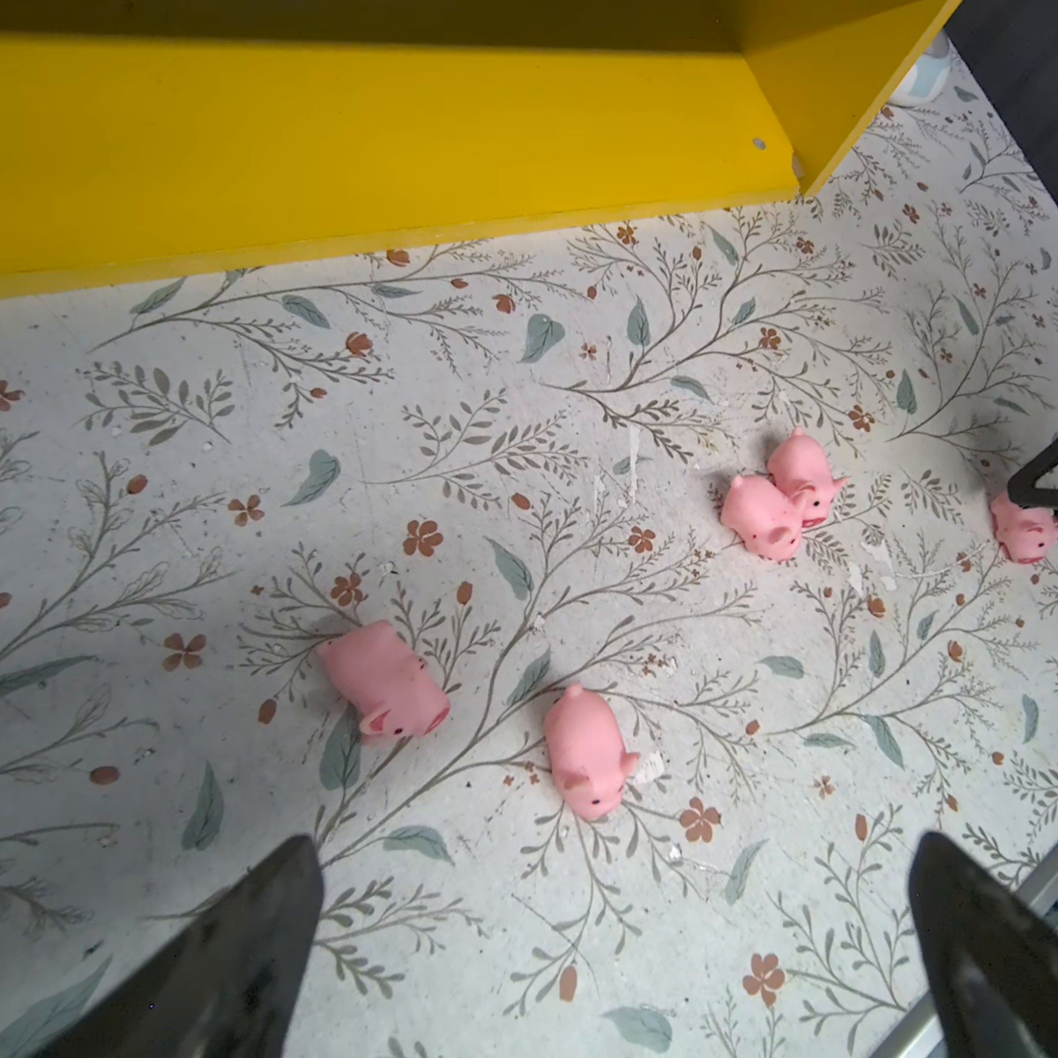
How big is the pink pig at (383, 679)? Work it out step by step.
Real span ≈ 4.1 cm
Edges: (355, 630), (415, 735)
Span in the image = √((415 - 355)² + (735 - 630)²) = 121 px
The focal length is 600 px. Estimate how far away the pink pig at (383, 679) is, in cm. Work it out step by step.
Depth = focal length · real span / span in the image = 600 · 4.1 / 121 = 20.3 cm
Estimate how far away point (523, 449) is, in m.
0.291
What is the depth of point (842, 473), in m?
0.359
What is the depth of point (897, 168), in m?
0.486
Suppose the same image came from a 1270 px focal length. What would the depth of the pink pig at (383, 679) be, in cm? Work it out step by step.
Depth = focal length · real span / span in the image = 1270 · 4.1 / 121 = 43.0 cm
